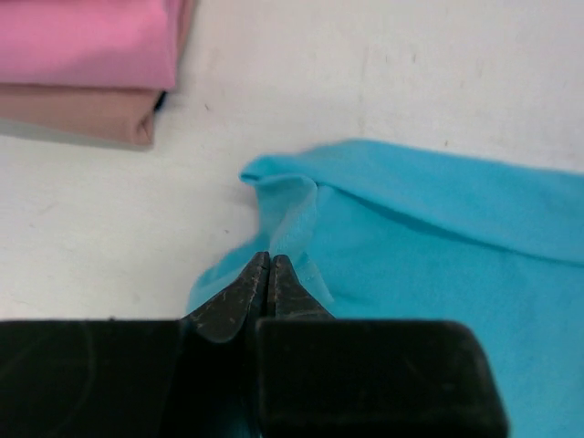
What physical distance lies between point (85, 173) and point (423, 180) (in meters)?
0.23

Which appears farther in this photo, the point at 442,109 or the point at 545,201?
the point at 442,109

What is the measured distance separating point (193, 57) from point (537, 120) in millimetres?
233

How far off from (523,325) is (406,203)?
93 mm

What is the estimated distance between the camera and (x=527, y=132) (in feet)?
0.72

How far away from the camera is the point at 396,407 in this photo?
29 mm

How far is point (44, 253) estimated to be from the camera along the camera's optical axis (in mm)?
251

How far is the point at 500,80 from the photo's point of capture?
0.742 ft

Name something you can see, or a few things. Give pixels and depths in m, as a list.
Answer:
- teal t-shirt (438, 237): 0.213 m

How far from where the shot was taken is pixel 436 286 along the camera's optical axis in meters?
0.21

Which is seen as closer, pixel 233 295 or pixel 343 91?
pixel 233 295

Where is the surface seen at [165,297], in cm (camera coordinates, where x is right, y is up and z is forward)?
(-7.8, -4.9, 23.4)

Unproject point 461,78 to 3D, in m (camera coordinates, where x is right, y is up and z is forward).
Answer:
(0.114, 0.094, 0.230)

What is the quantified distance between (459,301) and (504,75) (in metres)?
0.15

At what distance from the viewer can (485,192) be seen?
21.2 cm

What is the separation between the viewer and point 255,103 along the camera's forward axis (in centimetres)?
24.7

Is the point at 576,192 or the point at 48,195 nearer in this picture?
the point at 576,192

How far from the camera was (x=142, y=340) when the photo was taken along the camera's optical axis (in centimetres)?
3.3
